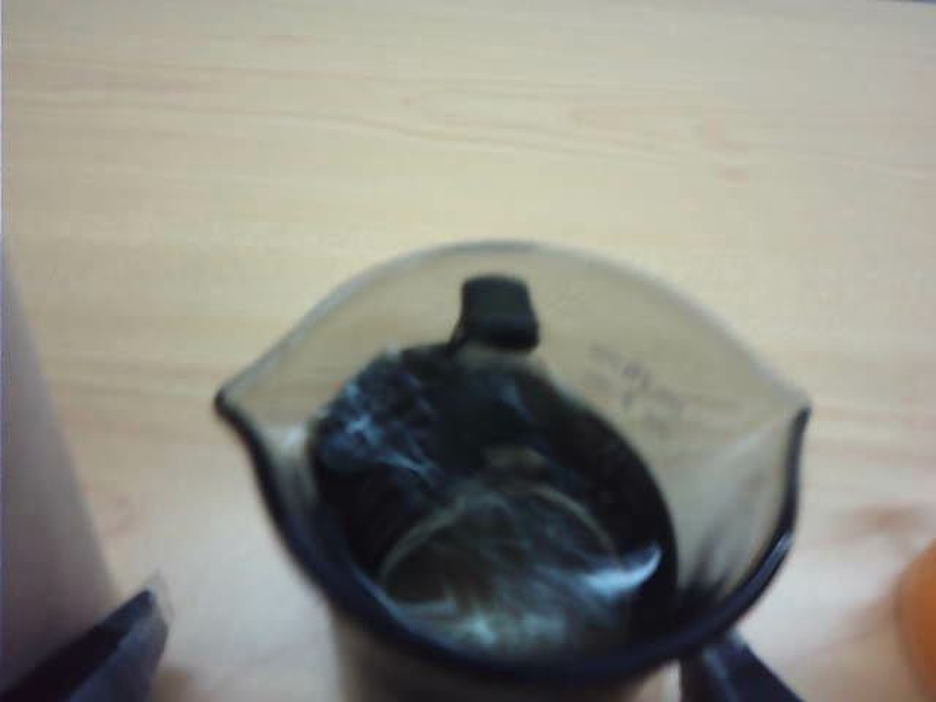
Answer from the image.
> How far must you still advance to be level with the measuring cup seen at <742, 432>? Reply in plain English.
About 0.060 m along the axis.
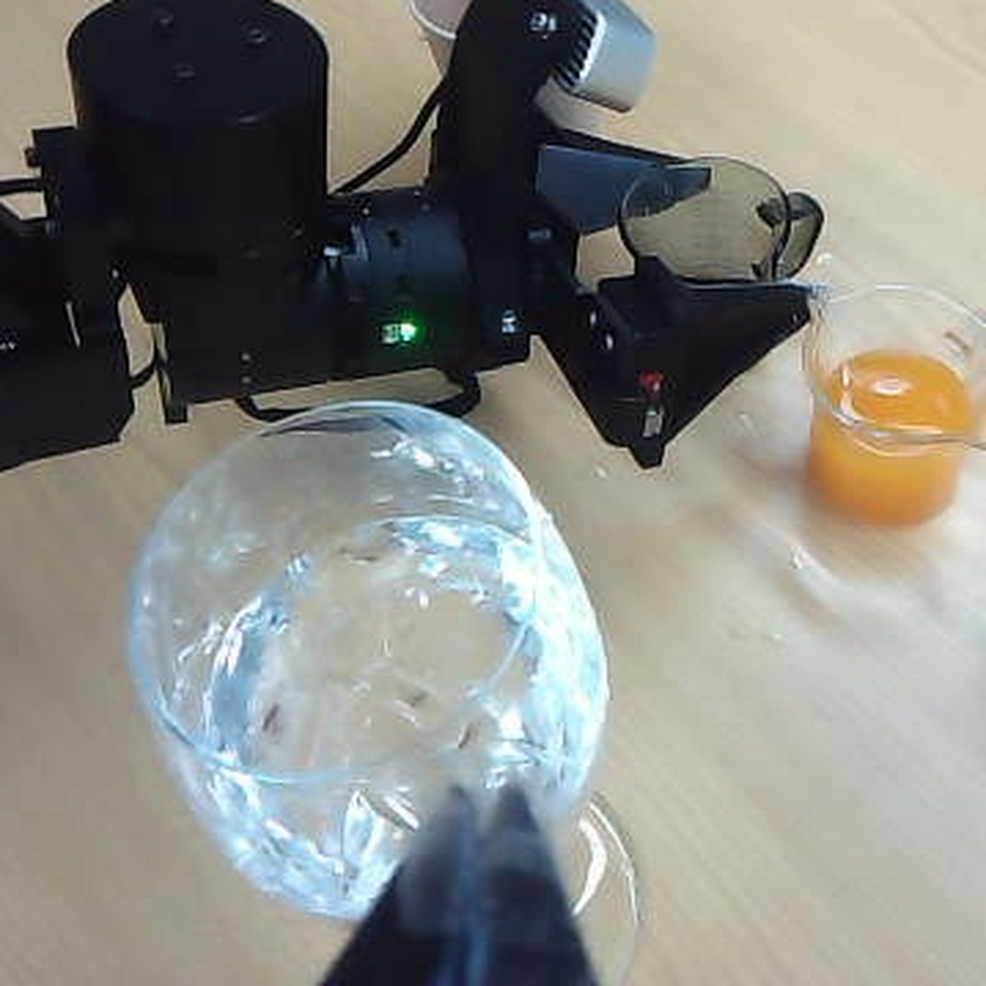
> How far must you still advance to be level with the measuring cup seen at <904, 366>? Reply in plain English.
About 0.274 m along the axis.
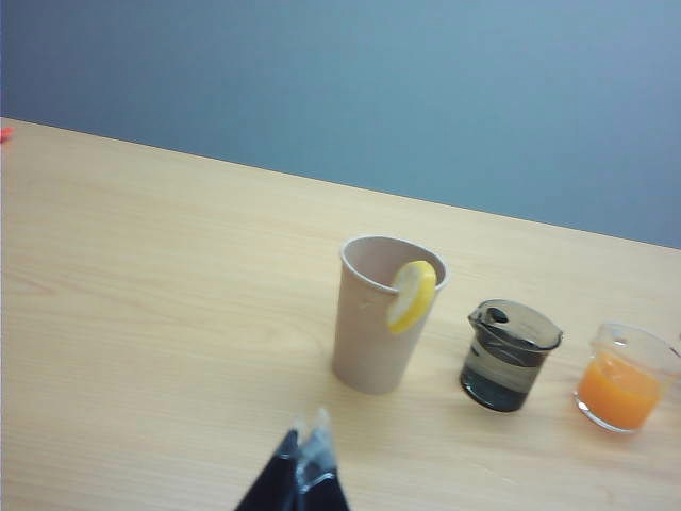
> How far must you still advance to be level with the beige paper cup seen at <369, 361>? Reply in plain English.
About 0.185 m along the axis.
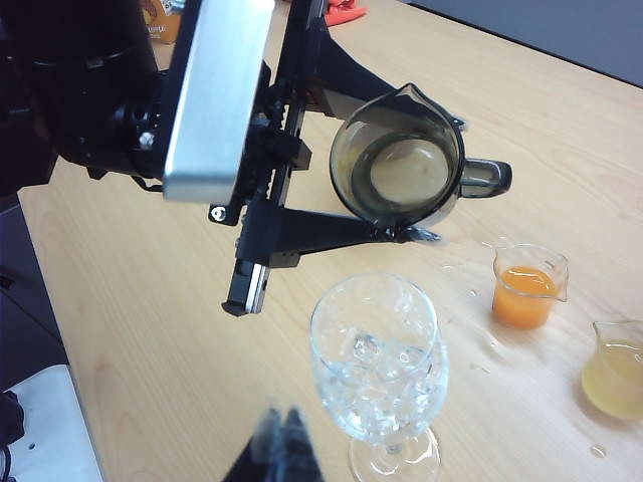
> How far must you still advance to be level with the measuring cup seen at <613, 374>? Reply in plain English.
About 0.192 m along the axis.
